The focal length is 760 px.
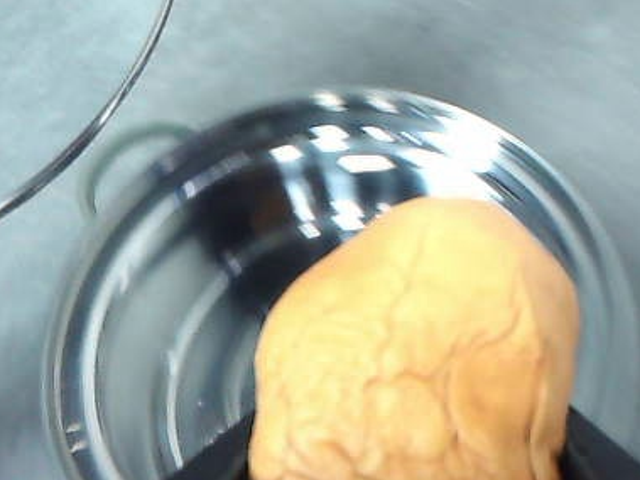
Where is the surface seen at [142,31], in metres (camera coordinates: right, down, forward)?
(-0.128, -0.152, 0.581)

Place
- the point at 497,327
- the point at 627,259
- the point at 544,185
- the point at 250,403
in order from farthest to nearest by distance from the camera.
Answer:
1. the point at 627,259
2. the point at 250,403
3. the point at 544,185
4. the point at 497,327

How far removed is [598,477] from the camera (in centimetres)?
9.6

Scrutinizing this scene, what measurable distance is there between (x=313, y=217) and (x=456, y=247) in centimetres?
30.1

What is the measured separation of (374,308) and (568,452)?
35 millimetres

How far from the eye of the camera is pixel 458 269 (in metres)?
0.101

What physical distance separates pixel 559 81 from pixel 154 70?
285 mm

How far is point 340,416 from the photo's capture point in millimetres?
94

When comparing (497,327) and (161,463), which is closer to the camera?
(497,327)

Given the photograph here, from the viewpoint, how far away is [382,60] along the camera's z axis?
1.779 feet

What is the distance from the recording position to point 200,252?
1.314ft

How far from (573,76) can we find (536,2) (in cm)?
7.1

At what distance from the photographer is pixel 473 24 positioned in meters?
0.546

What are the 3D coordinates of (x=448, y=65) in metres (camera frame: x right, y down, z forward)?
(0.090, -0.123, 0.533)

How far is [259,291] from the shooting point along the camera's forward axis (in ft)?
1.386

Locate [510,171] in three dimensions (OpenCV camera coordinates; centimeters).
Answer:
(8.4, -3.0, 33.1)

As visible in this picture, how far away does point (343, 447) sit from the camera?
93mm

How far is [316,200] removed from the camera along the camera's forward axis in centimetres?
39.4

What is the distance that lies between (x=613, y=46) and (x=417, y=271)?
1.583 ft

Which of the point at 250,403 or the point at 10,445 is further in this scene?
the point at 10,445

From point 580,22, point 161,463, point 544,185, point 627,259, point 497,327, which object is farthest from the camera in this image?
point 580,22

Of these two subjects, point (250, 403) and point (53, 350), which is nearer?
point (53, 350)

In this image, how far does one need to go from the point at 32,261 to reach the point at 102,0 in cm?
21.4
